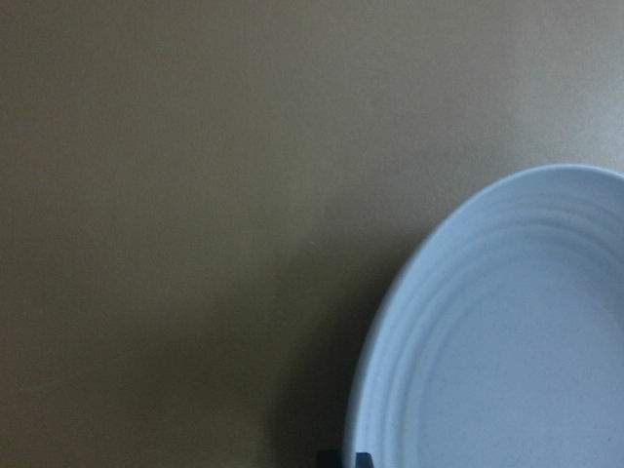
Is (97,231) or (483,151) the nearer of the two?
(97,231)

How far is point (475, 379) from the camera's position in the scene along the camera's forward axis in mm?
189

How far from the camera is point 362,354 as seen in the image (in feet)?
0.57

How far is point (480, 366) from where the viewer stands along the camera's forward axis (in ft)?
0.62

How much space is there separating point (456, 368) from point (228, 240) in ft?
0.35

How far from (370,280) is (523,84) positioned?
0.13 m

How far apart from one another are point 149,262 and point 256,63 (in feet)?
0.30

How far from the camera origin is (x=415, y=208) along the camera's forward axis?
197 millimetres

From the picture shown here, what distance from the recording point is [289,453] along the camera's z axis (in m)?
0.16

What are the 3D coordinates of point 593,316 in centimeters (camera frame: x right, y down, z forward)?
(13.3, 3.8, 21.5)

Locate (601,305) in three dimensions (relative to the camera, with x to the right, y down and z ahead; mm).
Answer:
(138, 33, 216)

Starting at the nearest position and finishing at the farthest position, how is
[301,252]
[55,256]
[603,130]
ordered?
[55,256], [301,252], [603,130]

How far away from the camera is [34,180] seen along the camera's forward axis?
15.3 cm

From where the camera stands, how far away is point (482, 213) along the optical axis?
0.592ft

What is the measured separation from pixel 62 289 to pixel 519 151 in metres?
0.20

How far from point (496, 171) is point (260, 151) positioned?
0.370 feet

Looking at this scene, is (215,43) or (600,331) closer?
(215,43)

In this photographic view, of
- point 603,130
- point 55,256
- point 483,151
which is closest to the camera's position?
point 55,256

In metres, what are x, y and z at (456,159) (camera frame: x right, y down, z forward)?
(0.066, -0.035, 0.208)

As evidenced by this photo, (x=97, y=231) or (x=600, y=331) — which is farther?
(x=600, y=331)

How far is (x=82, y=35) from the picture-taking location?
0.543 ft

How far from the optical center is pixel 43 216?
0.15 m

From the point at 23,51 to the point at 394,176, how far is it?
147mm
